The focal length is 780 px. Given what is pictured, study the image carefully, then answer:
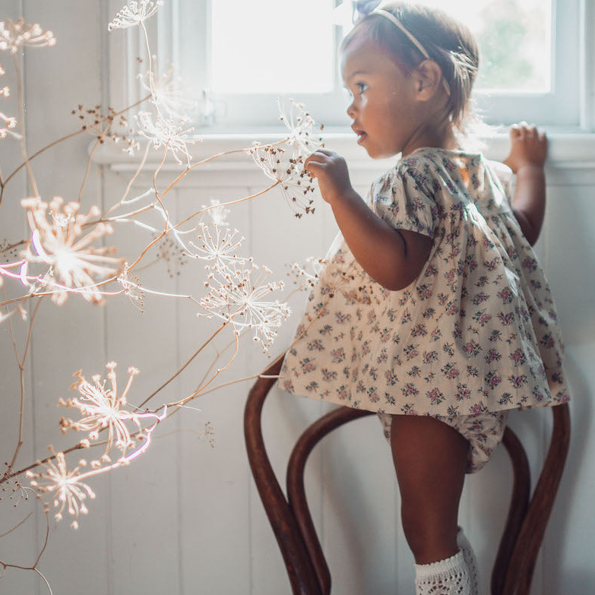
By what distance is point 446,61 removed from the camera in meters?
0.99

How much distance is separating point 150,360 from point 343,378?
1.10ft

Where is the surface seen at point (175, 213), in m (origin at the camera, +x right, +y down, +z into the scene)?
(-0.18, -0.13, 1.17)

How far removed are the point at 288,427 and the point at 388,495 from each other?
7.5 inches

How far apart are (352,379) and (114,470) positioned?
44cm

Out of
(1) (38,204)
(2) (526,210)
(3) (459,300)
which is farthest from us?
(2) (526,210)

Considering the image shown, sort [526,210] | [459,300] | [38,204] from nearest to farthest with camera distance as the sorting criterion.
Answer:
1. [38,204]
2. [459,300]
3. [526,210]

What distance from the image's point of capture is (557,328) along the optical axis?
1024 millimetres

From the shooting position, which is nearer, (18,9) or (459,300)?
(459,300)

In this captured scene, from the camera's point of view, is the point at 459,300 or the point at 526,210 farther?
the point at 526,210

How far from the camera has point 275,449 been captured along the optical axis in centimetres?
120

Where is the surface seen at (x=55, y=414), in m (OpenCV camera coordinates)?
(-0.37, 0.18, 1.19)

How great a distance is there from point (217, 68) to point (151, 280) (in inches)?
14.6

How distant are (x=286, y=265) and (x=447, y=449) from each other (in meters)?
0.38

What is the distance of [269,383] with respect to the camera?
106cm

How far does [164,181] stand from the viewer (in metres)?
1.16

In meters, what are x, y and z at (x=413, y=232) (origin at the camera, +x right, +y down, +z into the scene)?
(0.13, -0.07, 0.90)

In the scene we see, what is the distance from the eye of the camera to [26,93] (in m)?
1.17

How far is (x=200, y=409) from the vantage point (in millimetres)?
1184

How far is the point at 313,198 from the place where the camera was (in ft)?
3.85

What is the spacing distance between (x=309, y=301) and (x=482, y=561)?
0.52 metres

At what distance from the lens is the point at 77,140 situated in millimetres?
1180

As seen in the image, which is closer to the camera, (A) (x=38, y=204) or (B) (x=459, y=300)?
(A) (x=38, y=204)
